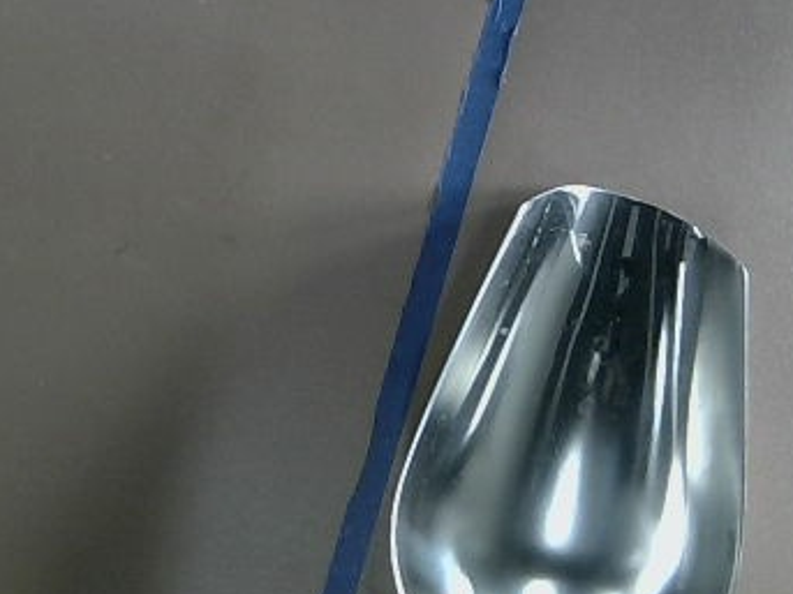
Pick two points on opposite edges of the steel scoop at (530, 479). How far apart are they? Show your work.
Actual size ~ 10.2 cm
Edge pixels: (401, 478), (746, 482)
Size in the image = sqrt((746 - 401)**2 + (482 - 478)**2) = 345 px
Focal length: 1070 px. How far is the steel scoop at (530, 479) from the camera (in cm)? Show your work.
Distance from the camera = focal length * actual size / size in the image = 1070 * 10.2 / 345 = 31.6 cm
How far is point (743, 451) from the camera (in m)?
0.319
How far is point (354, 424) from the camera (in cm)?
32.9
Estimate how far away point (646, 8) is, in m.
0.329
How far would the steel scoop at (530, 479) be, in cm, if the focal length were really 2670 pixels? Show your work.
Distance from the camera = focal length * actual size / size in the image = 2670 * 10.2 / 345 = 78.9 cm
